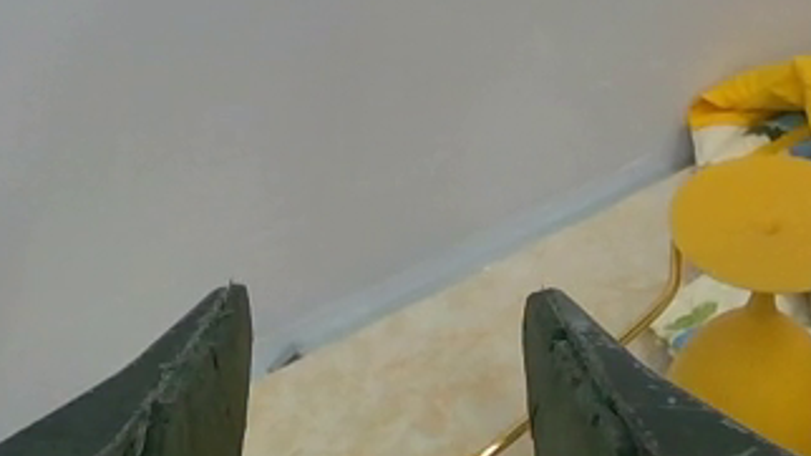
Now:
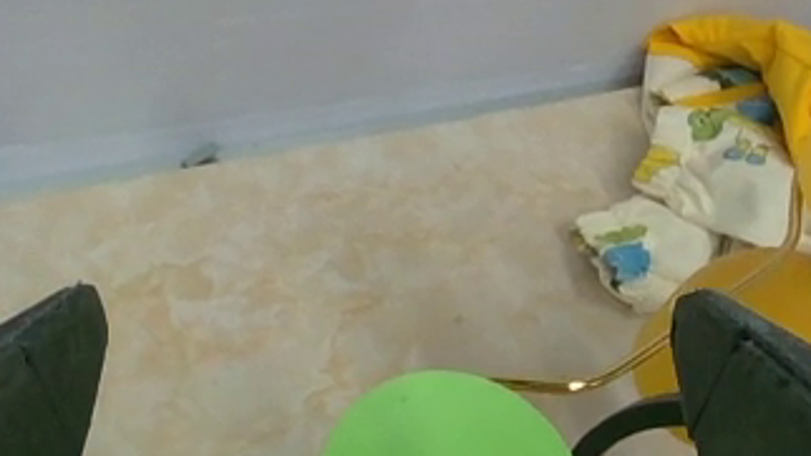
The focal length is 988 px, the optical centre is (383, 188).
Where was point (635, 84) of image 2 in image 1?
[690, 163]
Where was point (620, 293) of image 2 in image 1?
hidden
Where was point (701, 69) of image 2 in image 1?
[747, 127]
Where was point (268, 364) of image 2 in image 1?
out of view
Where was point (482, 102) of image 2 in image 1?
[538, 229]
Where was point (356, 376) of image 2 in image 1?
out of view
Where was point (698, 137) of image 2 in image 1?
hidden
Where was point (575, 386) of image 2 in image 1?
out of view
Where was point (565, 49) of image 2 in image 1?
[604, 153]
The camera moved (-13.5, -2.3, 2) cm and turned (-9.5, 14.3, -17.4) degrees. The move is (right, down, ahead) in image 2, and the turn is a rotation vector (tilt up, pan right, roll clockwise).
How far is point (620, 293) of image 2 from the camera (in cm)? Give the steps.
Same point in image 1: hidden, so can't triangulate
Depth ≈ 61.0 cm
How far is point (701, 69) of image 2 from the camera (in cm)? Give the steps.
Same point in image 1: (747, 127)
Lens distortion: small
Corrected for the turn = (747, 127) rotated by (9.5, -14.3, 17.4) degrees = (518, 41)
Parallax in x = 518 − 701 = -183 px
Pixels from centre = 518 − 383 = 135 px
Depth = (focal length × move right − pixels from centre × move ahead) ÷ parallax = (988 × (-13.5) − 135 × 2) ÷ (-183) = (-13338 − 270) ÷ (-183) = -13608 ÷ (-183) = 74.4 cm
